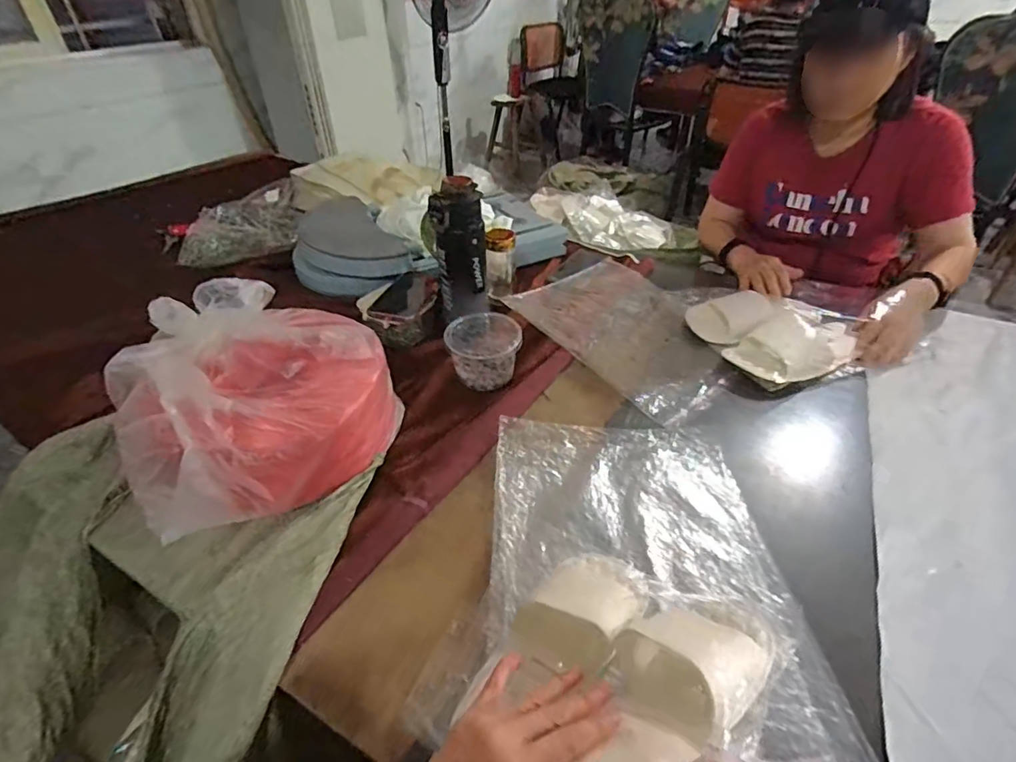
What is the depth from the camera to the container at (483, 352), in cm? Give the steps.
Opposite edges: (483, 312), (483, 391)
Actual size parallel to the image plane ≈ 12.5 cm
Apparent size = 391 - 312 = 79 px
Focal length ≈ 510 px
Depth = focal length × actual size / apparent size = 510 × 12.5 / 79 = 80.7 cm
